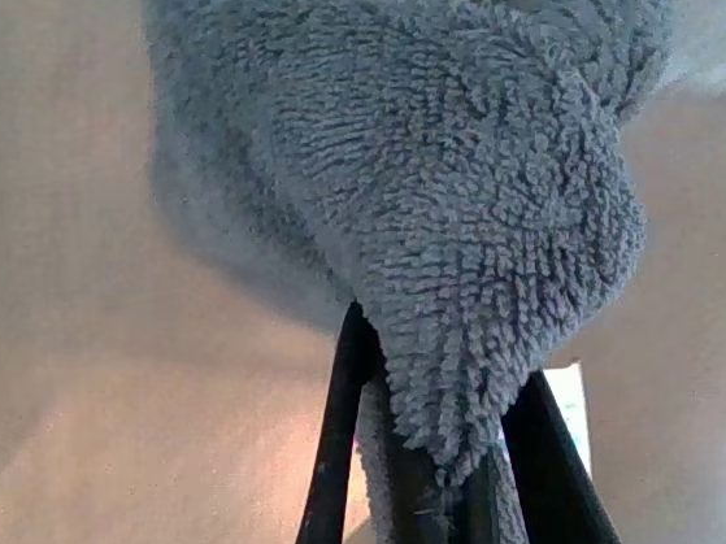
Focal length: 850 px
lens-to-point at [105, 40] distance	40.6 cm
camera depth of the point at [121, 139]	42.0 cm
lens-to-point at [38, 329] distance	44.0 cm
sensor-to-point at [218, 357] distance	46.8 cm
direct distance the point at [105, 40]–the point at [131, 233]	9.3 cm
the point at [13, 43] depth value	39.8 cm
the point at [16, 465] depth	45.9 cm
